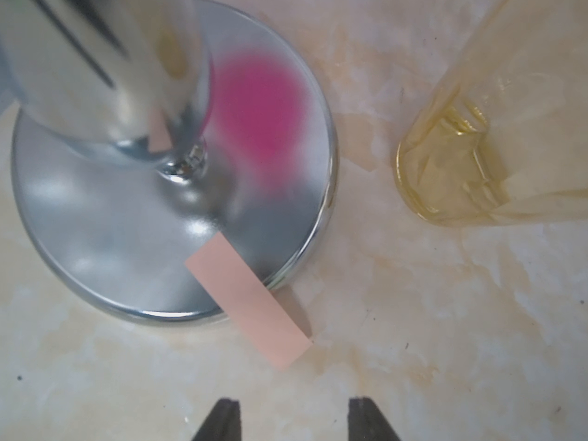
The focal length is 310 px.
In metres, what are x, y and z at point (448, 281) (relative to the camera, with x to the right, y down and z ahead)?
(0.081, 0.030, 0.168)

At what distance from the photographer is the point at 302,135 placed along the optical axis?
0.155 m

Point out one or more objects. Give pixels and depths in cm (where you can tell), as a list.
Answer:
- yellow cup (505,127)
- desk (457,344): 16.4 cm
- peach sticky note (248,303): 13.9 cm

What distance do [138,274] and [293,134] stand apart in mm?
94

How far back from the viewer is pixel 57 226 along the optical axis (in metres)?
0.134

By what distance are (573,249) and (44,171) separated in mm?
271

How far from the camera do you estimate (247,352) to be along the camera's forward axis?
15.1cm

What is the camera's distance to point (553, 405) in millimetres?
166

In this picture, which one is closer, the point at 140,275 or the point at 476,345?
the point at 140,275

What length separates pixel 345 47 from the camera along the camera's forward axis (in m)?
0.179

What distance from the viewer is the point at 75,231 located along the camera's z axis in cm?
13.5

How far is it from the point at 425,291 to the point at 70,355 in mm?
177

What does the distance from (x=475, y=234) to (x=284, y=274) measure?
10.6 centimetres

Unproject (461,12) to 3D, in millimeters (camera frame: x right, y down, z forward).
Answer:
(99, -115, 190)

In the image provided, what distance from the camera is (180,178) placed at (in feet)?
0.449

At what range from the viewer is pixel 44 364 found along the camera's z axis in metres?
0.141
